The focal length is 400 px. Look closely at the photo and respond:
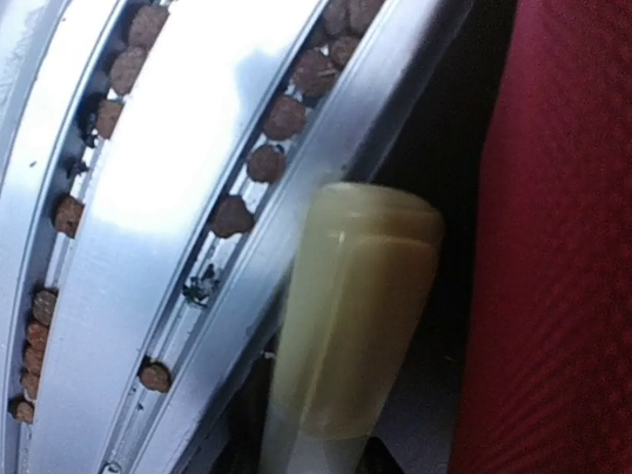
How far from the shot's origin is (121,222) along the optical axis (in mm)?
65

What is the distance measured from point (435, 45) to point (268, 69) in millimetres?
29

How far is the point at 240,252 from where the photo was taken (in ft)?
0.233

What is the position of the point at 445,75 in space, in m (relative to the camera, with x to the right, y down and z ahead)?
(0.023, -0.029, 0.065)

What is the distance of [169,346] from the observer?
7.7 cm

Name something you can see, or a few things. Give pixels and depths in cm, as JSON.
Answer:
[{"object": "cream handle", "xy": [356, 303], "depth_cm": 5.7}]

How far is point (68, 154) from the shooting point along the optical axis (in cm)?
6.1

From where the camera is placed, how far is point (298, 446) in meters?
0.070

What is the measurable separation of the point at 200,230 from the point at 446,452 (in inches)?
3.67

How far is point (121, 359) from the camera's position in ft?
0.246

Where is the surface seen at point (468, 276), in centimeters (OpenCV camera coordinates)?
(3.2, 0.8, 8.0)

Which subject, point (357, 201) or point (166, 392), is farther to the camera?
point (166, 392)

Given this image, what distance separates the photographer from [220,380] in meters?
0.081

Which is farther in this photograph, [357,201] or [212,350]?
[212,350]

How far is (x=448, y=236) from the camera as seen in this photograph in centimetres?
7.6

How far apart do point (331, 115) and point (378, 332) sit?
3.6 centimetres
